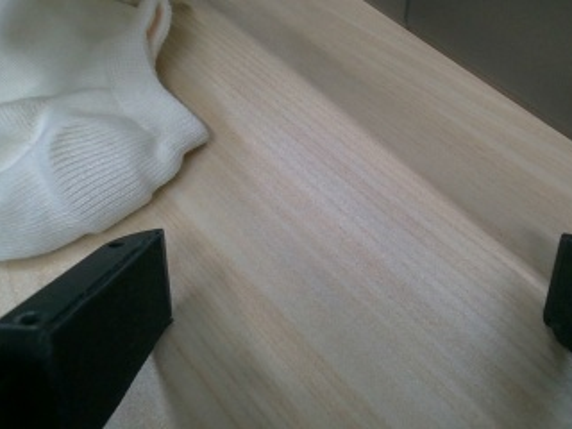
farther target (the sock at (38, 134), the spot at (88, 297)) = sock at (38, 134)
the spot at (549, 100) distance from viewpoint (millimeters) = 110
the spot at (61, 142) camera depth (millimeters) = 100
Distance (the sock at (38, 134), the spot at (247, 183)) (millimeters) = 55
closer to viewer the spot at (499, 229) vs the spot at (126, 95) = spot at (499, 229)
estimated depth of the spot at (501, 333) (millimeters) = 89
the spot at (247, 183) camera distance (millimeters) = 115
